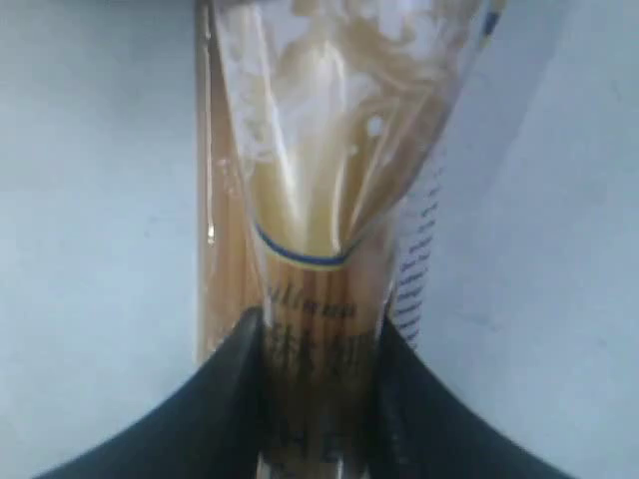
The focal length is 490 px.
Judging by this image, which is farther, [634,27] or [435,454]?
[634,27]

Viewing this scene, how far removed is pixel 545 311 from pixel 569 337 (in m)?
0.013

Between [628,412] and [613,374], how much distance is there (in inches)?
0.68

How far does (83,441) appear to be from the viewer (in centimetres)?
16.5

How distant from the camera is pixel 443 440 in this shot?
0.229 feet

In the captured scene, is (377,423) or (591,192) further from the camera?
(591,192)

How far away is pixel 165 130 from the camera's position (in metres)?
0.128

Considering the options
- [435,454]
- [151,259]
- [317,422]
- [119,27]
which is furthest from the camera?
[151,259]

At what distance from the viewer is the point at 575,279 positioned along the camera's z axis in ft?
0.474

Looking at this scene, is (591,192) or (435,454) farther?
(591,192)

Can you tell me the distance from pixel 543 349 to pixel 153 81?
137 mm

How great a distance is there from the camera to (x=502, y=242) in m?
0.140

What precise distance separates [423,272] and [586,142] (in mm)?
55

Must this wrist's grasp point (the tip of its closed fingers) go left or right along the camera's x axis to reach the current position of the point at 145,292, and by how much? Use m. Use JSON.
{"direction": "left", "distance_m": 0.050}

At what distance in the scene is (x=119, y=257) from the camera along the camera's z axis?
0.141 m

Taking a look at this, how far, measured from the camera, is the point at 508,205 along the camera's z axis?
136 millimetres

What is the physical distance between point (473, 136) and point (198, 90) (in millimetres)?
72

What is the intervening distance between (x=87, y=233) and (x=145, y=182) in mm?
23

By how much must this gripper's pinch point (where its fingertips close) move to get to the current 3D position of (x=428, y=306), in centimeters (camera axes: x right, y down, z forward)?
(3.4, -0.5, 2.7)

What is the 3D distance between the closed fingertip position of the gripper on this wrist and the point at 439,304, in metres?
0.046

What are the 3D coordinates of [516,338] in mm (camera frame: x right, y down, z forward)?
(61, 37, 151)

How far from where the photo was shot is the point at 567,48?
0.400ft

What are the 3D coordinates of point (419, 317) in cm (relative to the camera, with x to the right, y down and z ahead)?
(3.0, 3.0, 14.8)

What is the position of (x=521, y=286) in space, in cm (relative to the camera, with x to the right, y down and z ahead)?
(6.0, 2.0, 14.5)

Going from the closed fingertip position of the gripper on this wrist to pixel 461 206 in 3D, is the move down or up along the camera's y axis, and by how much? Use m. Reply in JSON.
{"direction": "up", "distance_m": 0.035}

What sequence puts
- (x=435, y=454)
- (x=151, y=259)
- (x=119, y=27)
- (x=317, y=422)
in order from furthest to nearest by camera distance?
(x=151, y=259), (x=119, y=27), (x=317, y=422), (x=435, y=454)

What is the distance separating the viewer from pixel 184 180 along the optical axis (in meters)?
0.133
